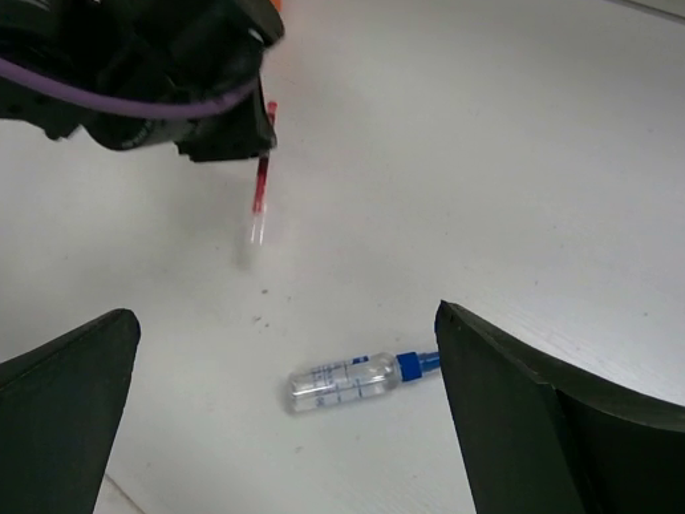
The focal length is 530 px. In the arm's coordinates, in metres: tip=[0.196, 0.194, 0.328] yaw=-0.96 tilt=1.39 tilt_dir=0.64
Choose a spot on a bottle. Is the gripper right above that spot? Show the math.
Bottle: pixel (364, 377)
Where the gripper would land: (361, 460)
Error right in the image ≈ 0.008 m
Error up in the image ≈ 0.058 m
Image right, in the arm's axes = (cos(yaw), sin(yaw)) = (cos(-0.96), sin(-0.96)) = (0.574, -0.819)
Image up, in the arm's axes = (-sin(yaw), cos(yaw)) = (0.819, 0.574)
Move = error right × image right + error up × image up = 0.008 × (0.574, -0.819) + 0.058 × (0.819, 0.574) = (0.052, 0.027) m
New position = tip + move = (0.196, 0.194) + (0.052, 0.027) = (0.248, 0.221) m
Distance to move = √(0.052² + 0.027²) = 0.059 m
Lined up (within 0.02 m)? 0.059 ≥ 0.02, so no
